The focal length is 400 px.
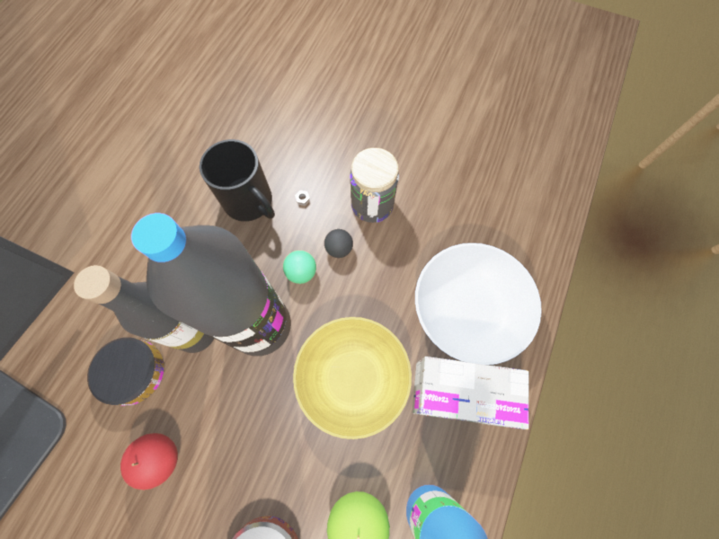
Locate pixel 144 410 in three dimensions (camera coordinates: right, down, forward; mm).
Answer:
(-283, 185, 527)

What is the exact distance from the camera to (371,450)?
512 mm

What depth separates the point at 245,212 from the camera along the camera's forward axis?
0.592m

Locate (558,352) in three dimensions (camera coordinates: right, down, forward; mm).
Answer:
(623, 260, 1252)

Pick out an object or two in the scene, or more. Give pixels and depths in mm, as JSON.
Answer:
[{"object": "bowl", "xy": [352, 377], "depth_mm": 538}, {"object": "mug", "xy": [233, 171], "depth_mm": 615}, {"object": "jar", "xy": [373, 184], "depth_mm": 521}]

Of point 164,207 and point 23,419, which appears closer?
point 23,419

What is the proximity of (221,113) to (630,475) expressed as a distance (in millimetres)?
1396

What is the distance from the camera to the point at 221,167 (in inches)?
23.29

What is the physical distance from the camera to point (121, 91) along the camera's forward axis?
2.298 ft

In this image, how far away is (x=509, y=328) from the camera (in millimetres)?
551

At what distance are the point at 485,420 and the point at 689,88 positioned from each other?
1.873m

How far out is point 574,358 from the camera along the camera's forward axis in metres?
1.246

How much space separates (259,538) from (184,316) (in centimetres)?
29.2

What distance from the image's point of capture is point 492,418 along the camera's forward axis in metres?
0.452

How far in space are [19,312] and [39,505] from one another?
0.241 m

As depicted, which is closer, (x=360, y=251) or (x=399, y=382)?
(x=399, y=382)

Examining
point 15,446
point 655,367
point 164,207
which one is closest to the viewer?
point 15,446

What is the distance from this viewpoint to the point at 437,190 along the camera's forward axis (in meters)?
0.637
